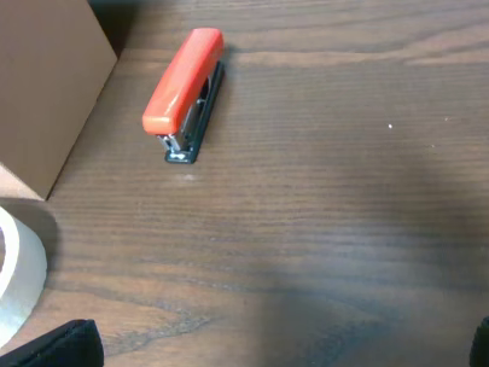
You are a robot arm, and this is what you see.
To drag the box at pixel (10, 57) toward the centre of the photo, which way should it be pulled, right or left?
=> right
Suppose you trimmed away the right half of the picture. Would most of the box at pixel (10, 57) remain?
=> yes
